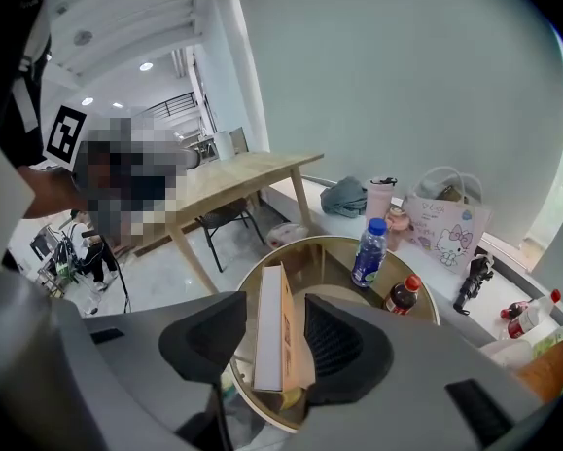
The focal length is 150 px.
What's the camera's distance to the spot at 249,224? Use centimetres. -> 160.1 cm
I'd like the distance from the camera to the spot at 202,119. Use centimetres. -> 513.2 cm
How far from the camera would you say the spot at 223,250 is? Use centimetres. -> 135.8 cm
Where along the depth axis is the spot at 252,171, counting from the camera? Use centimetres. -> 54.5 cm
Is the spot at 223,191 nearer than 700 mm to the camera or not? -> yes
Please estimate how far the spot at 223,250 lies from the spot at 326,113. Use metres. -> 1.376 m
